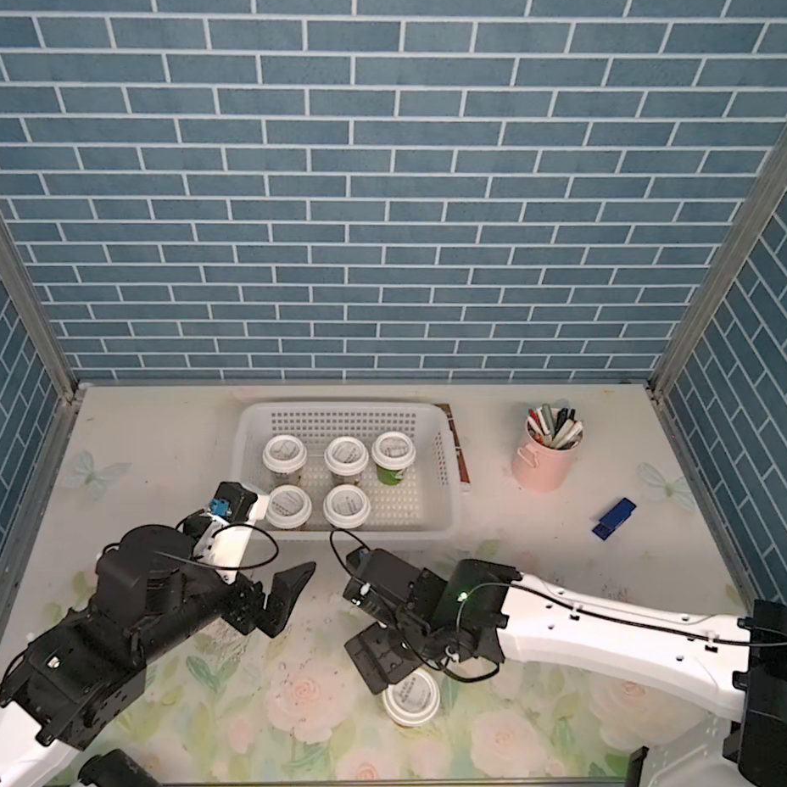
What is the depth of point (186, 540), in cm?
52.6
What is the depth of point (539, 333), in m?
1.18
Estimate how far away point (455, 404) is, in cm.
119.8
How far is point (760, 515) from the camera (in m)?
0.99
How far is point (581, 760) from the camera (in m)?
0.81
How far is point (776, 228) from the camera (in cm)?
95.4
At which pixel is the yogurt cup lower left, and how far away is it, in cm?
(285, 455), 102.3 cm
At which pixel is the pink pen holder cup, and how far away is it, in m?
(542, 464), 1.014 m
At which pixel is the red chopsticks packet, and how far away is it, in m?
(465, 466), 1.094 m
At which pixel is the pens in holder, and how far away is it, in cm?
(561, 429), 102.6 cm
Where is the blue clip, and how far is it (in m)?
(623, 508), 1.030 m
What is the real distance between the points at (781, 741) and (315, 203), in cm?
86.7
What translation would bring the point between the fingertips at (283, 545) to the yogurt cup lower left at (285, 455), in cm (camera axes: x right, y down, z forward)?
-2.8, -9.0, 33.0
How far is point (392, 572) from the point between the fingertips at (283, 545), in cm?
14.3
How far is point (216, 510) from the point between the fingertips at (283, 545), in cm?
14.8
